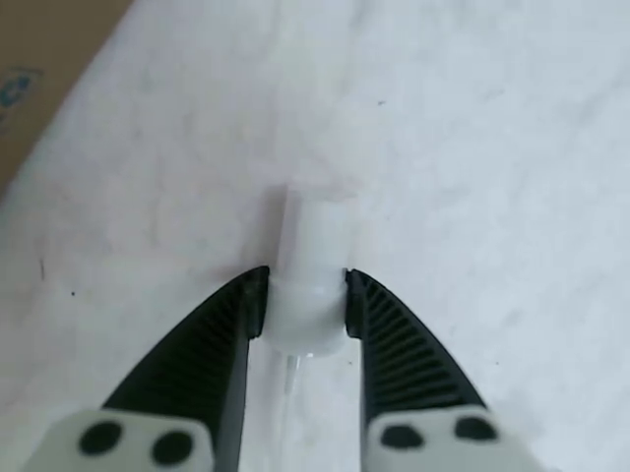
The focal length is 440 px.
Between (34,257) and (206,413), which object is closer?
(206,413)

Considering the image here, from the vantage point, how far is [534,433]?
0.158 m

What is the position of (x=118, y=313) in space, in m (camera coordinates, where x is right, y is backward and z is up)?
(-0.065, -0.142, -0.025)

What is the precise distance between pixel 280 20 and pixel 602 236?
0.119m

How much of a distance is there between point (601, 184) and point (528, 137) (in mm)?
29

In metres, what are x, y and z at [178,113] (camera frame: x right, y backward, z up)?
(-0.041, -0.127, 0.035)

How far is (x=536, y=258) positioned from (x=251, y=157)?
0.095 m

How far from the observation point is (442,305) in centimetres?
14.4

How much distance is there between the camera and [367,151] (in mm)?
131

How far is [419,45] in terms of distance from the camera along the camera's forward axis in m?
0.126

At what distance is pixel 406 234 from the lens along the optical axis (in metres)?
0.138

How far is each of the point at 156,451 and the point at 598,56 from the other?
149mm

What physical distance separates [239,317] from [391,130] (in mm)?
68

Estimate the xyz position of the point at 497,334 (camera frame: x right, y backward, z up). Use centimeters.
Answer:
(5.8, -14.8, -3.3)

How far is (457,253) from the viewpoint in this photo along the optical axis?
141mm

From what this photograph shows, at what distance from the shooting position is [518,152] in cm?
13.4

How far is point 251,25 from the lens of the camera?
0.122 m

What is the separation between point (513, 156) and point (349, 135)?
1.98 inches

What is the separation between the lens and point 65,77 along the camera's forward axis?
0.121 m

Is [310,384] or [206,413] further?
[310,384]

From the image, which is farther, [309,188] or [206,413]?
[309,188]
